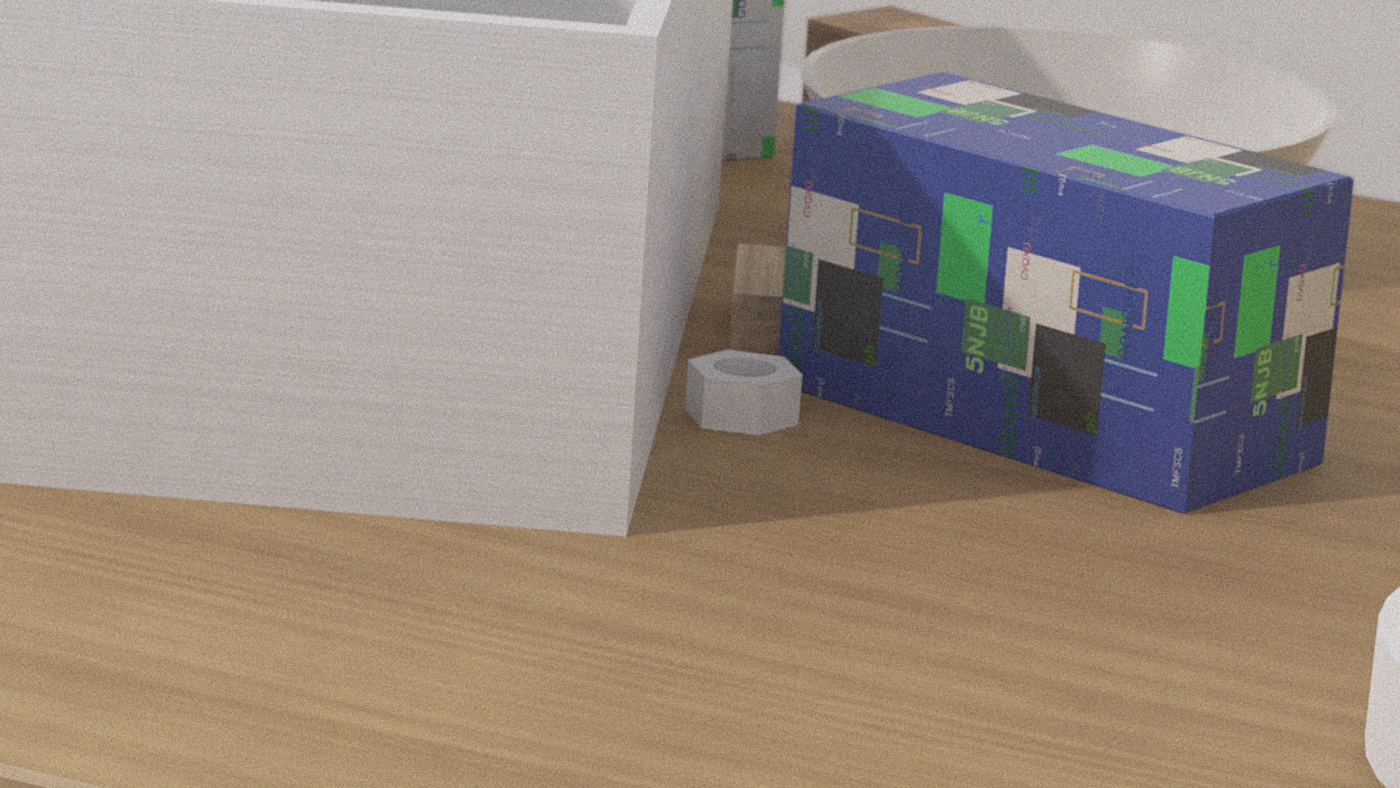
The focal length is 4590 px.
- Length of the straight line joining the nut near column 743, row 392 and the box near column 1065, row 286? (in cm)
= 8.6
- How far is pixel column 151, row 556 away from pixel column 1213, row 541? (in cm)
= 25.4
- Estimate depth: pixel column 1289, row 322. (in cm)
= 112.9
